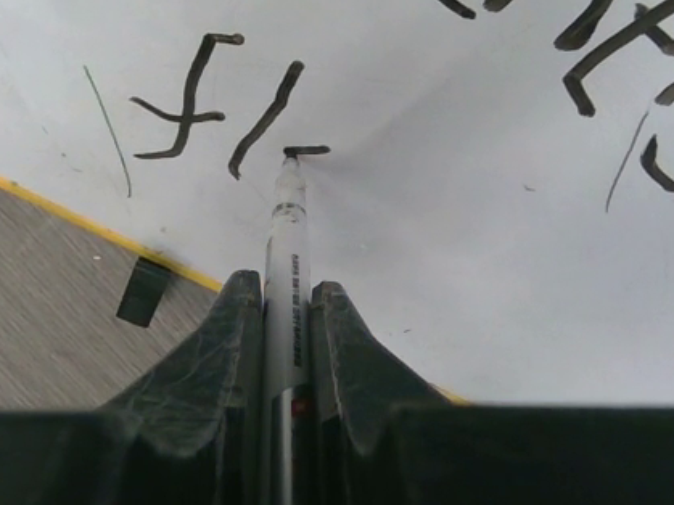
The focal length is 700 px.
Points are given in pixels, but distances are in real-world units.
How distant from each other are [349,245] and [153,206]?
0.068 meters

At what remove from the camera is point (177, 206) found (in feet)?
0.743

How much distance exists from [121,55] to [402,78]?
2.91 inches

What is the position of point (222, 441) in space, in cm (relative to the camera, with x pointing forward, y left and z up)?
(7.2, 1.2, -1.9)

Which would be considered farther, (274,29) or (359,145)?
(359,145)

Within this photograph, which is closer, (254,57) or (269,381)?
(269,381)

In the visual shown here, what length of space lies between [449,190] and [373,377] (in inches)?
3.95

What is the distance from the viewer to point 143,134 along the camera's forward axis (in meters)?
0.200

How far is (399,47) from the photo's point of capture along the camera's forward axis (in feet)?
0.498

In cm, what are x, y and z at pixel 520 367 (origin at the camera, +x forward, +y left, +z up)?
(25.0, -6.4, -4.0)

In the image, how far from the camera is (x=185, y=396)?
0.282 ft

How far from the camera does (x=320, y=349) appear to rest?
0.369 ft

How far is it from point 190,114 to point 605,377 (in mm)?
161

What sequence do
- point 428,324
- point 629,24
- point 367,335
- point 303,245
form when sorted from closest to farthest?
point 367,335 < point 629,24 < point 303,245 < point 428,324

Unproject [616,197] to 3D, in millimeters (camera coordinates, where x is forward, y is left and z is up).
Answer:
(171, -68, 14)

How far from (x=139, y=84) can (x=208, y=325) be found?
0.308 ft

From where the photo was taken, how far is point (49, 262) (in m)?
0.276

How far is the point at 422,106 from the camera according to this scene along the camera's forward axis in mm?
164

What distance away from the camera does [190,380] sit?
0.091 m

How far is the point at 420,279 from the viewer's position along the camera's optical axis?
224 millimetres

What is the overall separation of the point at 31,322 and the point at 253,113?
0.157 m

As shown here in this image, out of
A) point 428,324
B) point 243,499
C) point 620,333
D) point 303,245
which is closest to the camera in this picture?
point 243,499

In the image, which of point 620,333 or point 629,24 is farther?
point 620,333
